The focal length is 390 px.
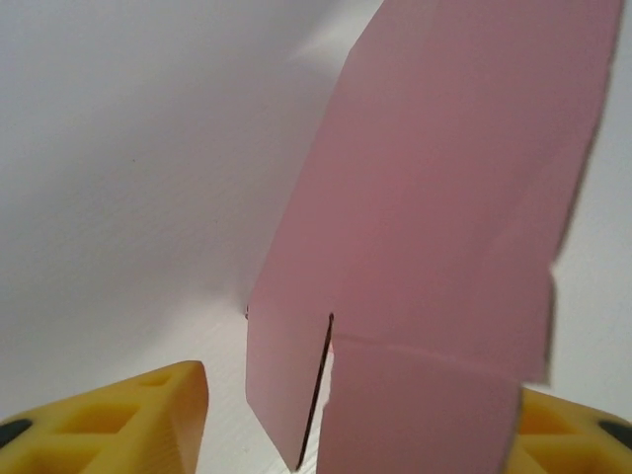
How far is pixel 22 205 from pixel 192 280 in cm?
8.9

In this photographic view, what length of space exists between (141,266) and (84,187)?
5.0 centimetres

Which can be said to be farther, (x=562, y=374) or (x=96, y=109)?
(x=562, y=374)

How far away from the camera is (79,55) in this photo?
0.21 meters

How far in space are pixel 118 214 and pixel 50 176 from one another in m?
0.04

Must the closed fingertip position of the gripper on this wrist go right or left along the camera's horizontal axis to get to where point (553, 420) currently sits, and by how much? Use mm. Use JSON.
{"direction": "right", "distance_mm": 40}

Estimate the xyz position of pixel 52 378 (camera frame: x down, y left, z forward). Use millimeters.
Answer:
(66, 121, 178)

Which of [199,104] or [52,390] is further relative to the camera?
[199,104]

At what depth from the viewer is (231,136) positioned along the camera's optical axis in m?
0.22

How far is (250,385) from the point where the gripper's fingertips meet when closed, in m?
0.12

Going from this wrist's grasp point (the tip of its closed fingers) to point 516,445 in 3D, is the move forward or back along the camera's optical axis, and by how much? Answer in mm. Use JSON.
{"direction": "back", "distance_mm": 37}

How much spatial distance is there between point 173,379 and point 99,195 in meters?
0.15

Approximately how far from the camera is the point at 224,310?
0.21m

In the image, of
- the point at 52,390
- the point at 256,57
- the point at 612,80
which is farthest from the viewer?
the point at 612,80

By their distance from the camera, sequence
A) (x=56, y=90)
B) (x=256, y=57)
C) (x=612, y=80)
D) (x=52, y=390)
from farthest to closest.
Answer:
(x=612, y=80) > (x=256, y=57) > (x=56, y=90) > (x=52, y=390)

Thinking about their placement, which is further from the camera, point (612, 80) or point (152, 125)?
point (612, 80)

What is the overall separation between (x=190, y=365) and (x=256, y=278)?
0.13 metres

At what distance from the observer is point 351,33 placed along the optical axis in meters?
0.26

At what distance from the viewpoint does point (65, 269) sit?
18.8cm

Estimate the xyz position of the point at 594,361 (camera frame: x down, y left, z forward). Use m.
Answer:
(0.084, -0.191, 0.259)

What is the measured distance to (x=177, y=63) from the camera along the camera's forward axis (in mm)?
223

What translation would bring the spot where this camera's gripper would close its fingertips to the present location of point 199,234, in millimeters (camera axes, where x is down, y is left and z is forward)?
(-36, 63, 116)

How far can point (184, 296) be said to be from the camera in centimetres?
20.1

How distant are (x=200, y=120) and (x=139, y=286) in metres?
0.10

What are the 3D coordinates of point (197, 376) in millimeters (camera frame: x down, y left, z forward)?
(30, 25, 84)

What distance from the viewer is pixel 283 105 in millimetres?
237

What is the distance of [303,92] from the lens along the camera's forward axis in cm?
24.3
